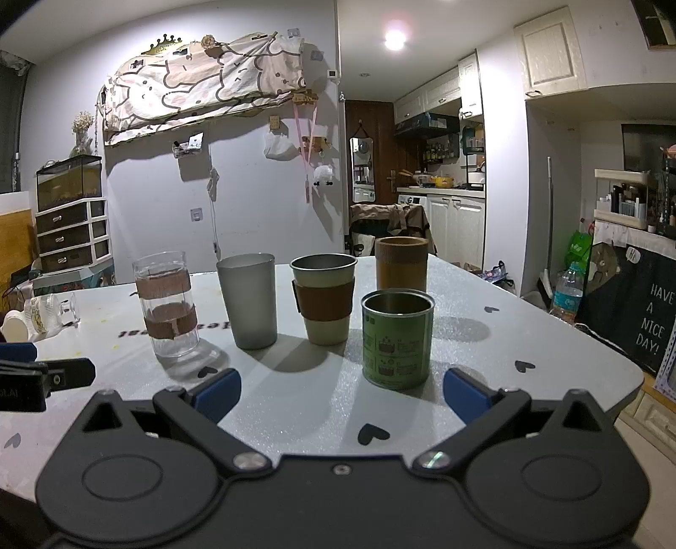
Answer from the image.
> Which is the closer of the two, the spot at pixel 474,403 or the spot at pixel 222,239?
spot at pixel 474,403
> I'm trying to tell which is farther from the camera, the spot at pixel 595,180 or the spot at pixel 131,300.
spot at pixel 595,180
> Tell me the distance between the camera and the spot at pixel 512,257. Answer in m. Just the number.
1.71
